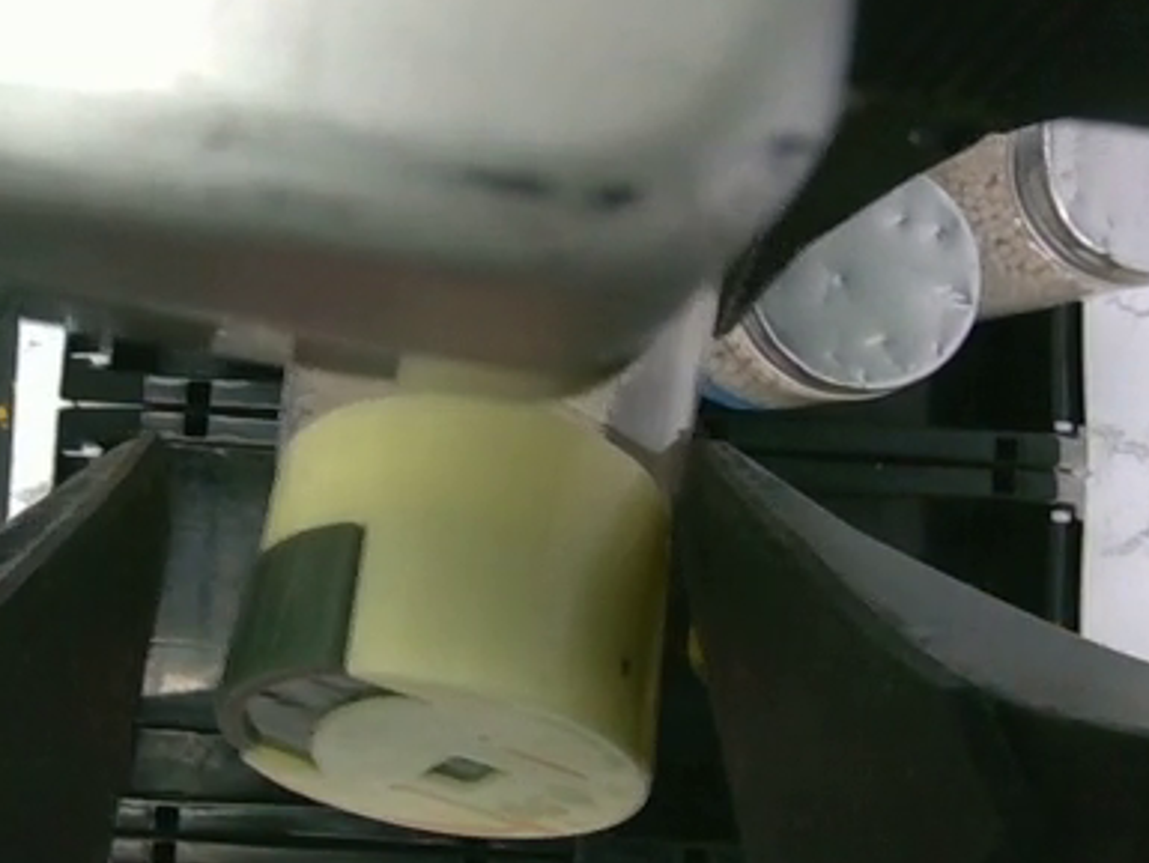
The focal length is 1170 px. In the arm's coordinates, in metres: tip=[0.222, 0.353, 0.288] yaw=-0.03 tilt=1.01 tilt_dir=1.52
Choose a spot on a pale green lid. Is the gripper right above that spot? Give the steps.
Pale green lid: at (449, 628)
Going straight down, the gripper lands at: (421, 479)
Gap right in the image ≈ 0.001 m
Gap up in the image ≈ -0.014 m
Image right, in the arm's axes = (cos(yaw), sin(yaw)) = (cos(-0.03), sin(-0.03)) = (1.000, -0.030)
Image up, in the arm's axes = (-sin(yaw), cos(yaw)) = (0.030, 1.000)
Move = gap right * image right + gap up * image up = 0.001 * (1.000, -0.030) + (-0.014) * (0.030, 1.000) = (0.001, -0.014) m
New position = tip + move = (0.222, 0.353) + (0.001, -0.014) = (0.223, 0.339) m
Distance to move = sqrt(0.001^2 + (-0.014)^2) = 0.014 m
Lined up (within 0.02 m)? 0.014 < 0.02, so yes
